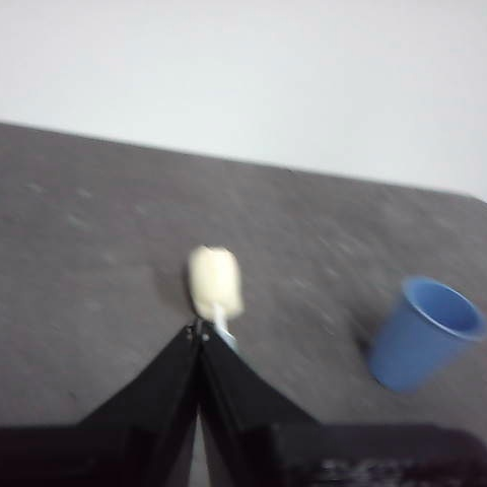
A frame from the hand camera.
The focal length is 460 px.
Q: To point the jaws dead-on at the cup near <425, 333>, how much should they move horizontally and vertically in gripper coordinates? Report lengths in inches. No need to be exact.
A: It's 8 in right and 6 in down in the gripper's frame.
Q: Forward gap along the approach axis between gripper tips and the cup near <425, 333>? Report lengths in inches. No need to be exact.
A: I'd say 10 in.
